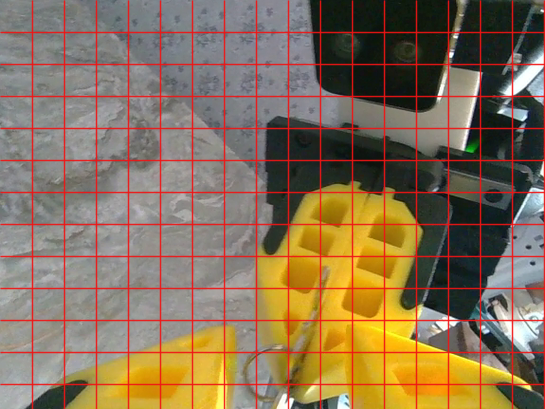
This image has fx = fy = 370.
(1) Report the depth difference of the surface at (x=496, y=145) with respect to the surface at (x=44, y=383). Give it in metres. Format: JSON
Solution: {"value_m": -0.078}
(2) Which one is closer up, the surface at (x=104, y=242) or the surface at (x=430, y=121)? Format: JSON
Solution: {"value": "surface at (x=430, y=121)"}
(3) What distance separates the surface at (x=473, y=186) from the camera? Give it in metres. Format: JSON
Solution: {"value_m": 0.135}
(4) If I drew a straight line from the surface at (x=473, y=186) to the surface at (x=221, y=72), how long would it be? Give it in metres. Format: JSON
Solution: {"value_m": 0.647}
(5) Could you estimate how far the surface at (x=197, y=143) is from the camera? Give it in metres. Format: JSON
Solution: {"value_m": 0.634}
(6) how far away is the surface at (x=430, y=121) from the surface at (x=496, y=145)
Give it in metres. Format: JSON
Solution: {"value_m": 0.100}
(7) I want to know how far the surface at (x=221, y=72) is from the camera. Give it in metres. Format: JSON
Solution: {"value_m": 0.709}
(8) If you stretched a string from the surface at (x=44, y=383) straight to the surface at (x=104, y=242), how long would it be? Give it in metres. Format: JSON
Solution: {"value_m": 0.146}
